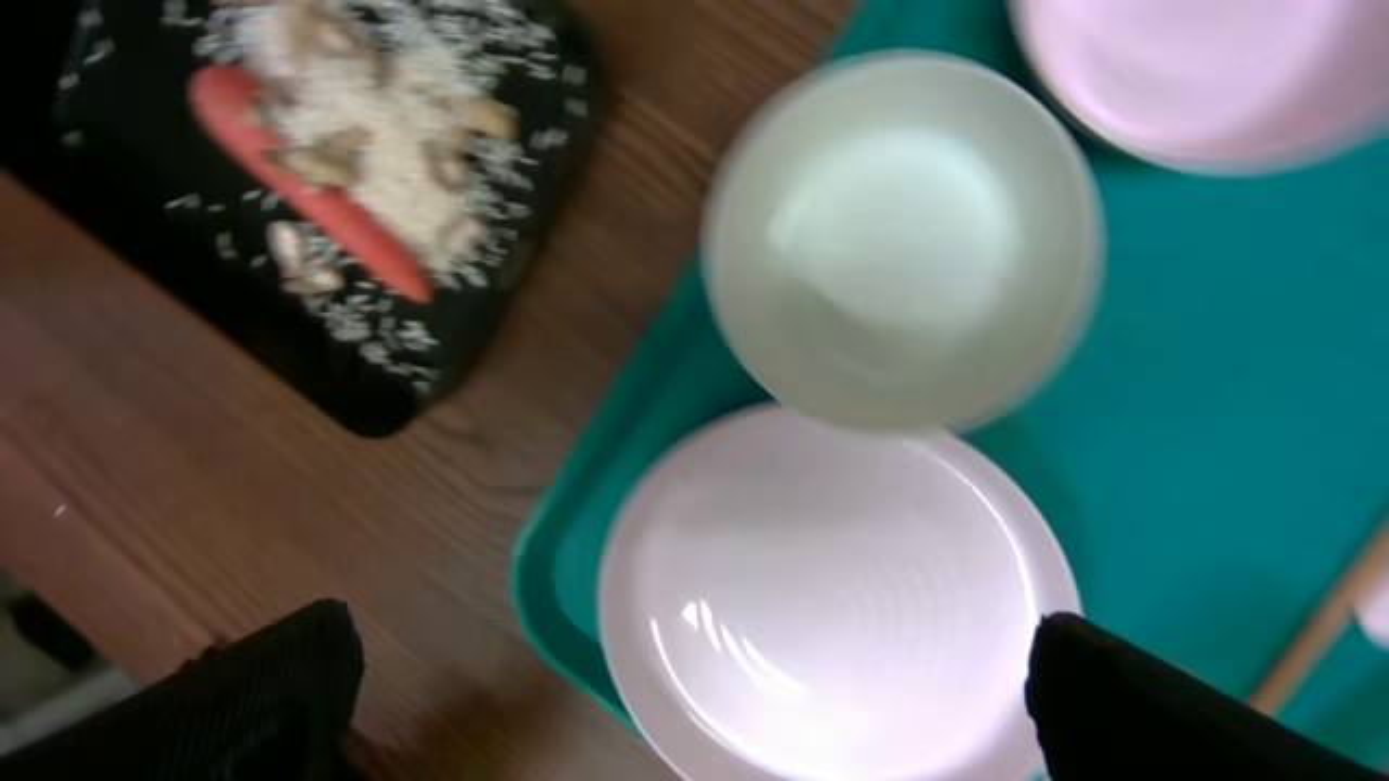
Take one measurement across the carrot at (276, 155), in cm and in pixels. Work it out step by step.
True size ≈ 12.5 cm
Edges: (201, 70), (400, 294)
Size in the image = √((400 − 201)² + (294 − 70)²) = 300 px
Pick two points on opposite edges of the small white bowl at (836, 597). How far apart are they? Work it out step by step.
True size ≈ 18.3 cm
Edges: (597, 592), (1075, 592)
Size in the image = 1075 − 597 = 478 px
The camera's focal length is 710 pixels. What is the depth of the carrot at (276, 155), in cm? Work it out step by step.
Distance = focal length × true size ÷ size in the image = 710 × 12.5 ÷ 300 = 29.6 cm
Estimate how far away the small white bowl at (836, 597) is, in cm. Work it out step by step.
Distance = focal length × true size ÷ size in the image = 710 × 18.3 ÷ 478 = 27.2 cm
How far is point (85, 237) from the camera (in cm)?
35.3
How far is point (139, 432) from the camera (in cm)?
36.6
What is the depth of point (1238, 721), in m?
0.065
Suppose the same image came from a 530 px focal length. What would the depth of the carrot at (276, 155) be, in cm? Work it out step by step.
Distance = focal length × true size ÷ size in the image = 530 × 12.5 ÷ 300 = 22.1 cm
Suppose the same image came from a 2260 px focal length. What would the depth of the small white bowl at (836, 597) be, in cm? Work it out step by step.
Distance = focal length × true size ÷ size in the image = 2260 × 18.3 ÷ 478 = 86.5 cm
